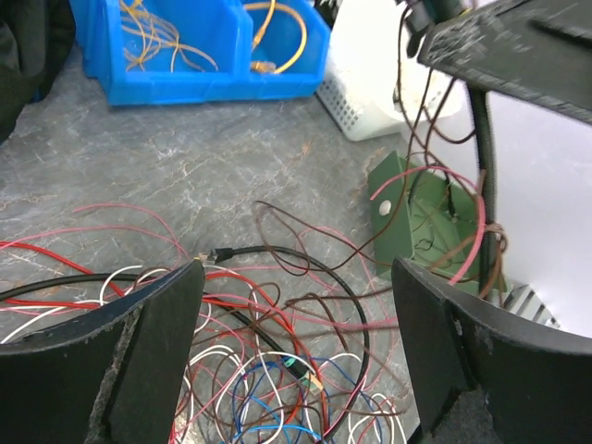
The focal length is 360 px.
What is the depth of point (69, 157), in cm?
34.4
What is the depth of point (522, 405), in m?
0.063
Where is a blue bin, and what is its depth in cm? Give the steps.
Pixel: (208, 83)
Opposite edges: (83, 53), (326, 53)
Size in pixels = 326 - 83 = 243 px
Real size ≈ 31.0 cm
Distance from the camera = focal length × real size / size in pixels = 360 × 31.0 / 243 = 45.9 cm
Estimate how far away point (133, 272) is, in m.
0.322
